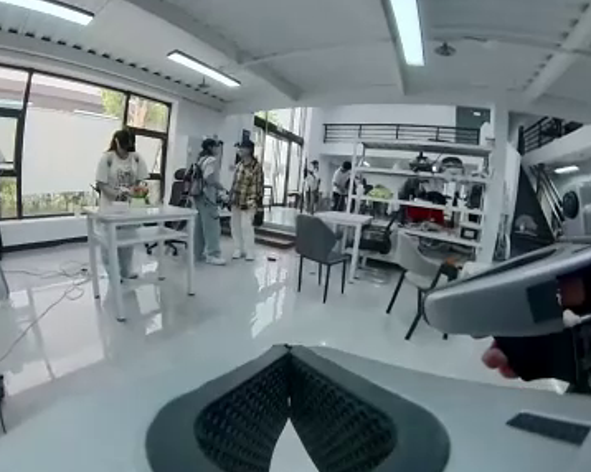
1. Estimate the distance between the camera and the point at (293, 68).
roughly 3.32 m
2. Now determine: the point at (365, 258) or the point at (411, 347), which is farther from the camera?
the point at (365, 258)
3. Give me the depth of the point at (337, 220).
roughly 2.80 m
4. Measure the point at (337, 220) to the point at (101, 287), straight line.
roughly 2.54 m
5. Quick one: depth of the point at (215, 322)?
roughly 1.80 m
